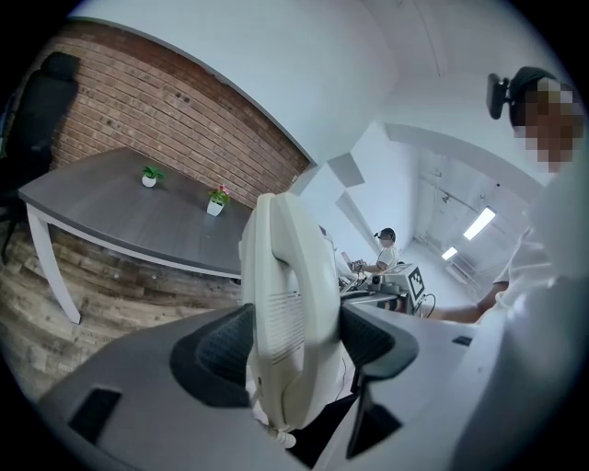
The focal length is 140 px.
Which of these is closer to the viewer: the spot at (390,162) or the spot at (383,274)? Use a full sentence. Comparing how far the spot at (390,162) and the spot at (383,274) are from the camera, the nearer is the spot at (383,274).
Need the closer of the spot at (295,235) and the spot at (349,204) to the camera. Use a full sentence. Weighing the spot at (295,235) against the spot at (349,204) for camera distance, the nearer is the spot at (295,235).
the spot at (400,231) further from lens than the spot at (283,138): Yes
